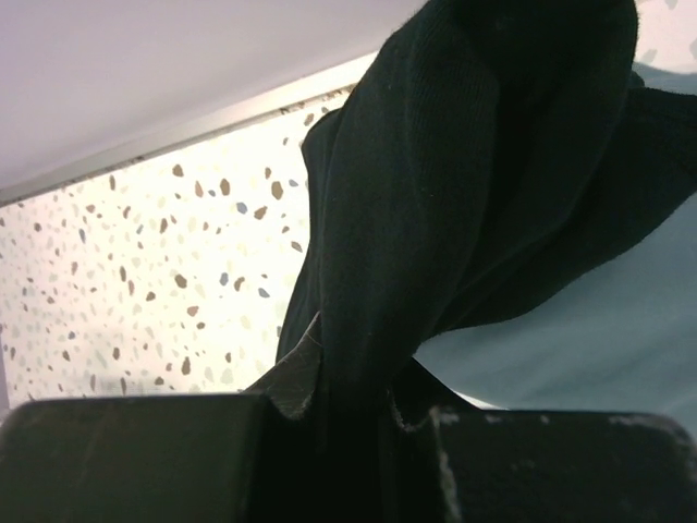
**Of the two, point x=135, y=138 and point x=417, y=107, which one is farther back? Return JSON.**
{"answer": "point x=135, y=138"}

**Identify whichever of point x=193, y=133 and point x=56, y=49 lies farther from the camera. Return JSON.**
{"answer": "point x=193, y=133"}

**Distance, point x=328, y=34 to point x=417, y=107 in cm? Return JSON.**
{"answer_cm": 27.5}

